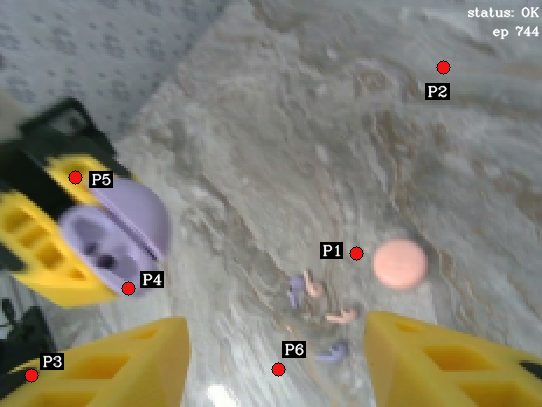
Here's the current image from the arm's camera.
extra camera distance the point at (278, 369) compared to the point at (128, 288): 7.9 inches.
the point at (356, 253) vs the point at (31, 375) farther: The point at (356, 253).
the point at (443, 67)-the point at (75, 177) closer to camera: The point at (75, 177).
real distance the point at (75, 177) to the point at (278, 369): 10.7 inches.
